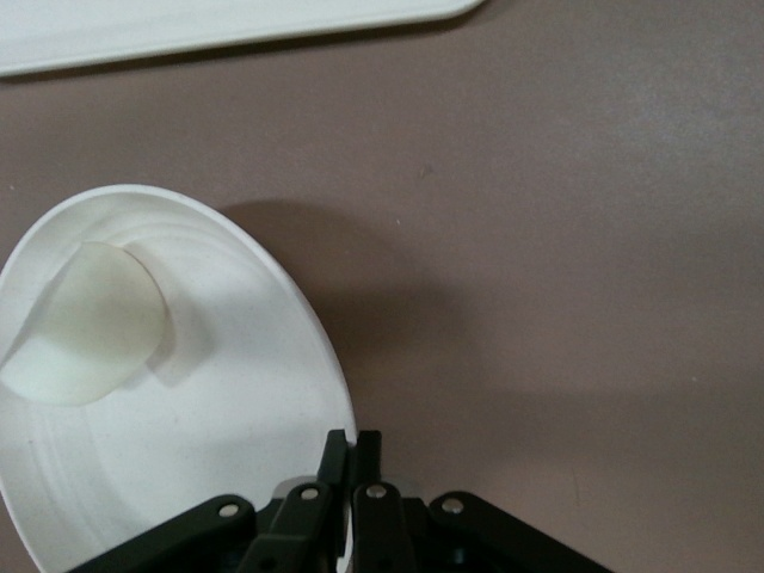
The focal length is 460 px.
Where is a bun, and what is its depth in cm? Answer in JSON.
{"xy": [84, 328], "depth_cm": 18.2}
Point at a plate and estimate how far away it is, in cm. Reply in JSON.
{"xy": [238, 394], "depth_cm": 20.9}
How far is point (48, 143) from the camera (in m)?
0.24
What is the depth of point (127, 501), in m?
0.22
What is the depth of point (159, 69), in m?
0.22
